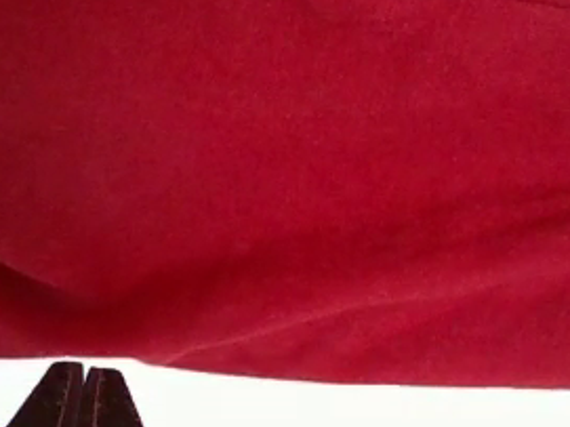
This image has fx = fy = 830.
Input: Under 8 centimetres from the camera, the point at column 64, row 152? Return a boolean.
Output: false
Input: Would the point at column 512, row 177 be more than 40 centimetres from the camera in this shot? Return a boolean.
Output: false
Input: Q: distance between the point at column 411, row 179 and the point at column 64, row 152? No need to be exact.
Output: approx. 7 centimetres
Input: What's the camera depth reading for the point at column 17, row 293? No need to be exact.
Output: approx. 17 centimetres
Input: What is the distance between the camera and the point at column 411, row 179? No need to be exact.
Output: approx. 18 centimetres
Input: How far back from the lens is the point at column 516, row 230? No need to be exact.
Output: approx. 19 centimetres
